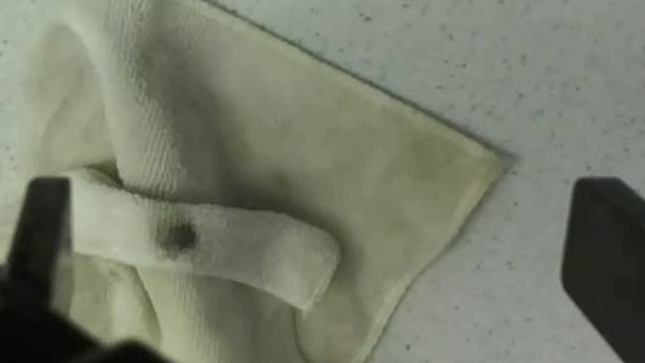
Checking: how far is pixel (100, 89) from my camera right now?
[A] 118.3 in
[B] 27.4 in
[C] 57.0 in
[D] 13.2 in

[D]

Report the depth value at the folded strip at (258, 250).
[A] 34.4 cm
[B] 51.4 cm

[A]

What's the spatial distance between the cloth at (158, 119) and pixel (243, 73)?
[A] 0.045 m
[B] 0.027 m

[A]

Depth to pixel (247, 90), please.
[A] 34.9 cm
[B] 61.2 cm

[A]

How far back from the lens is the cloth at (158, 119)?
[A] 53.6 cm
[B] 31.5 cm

[B]

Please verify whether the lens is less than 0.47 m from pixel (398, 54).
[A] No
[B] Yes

[B]

